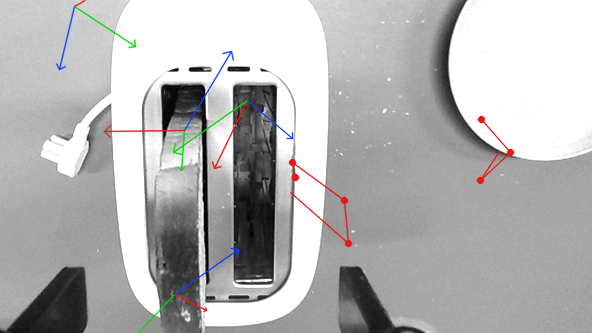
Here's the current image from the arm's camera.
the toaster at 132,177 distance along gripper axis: 9.1 cm
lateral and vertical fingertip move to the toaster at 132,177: 5.4 cm to the left, then 1.7 cm up
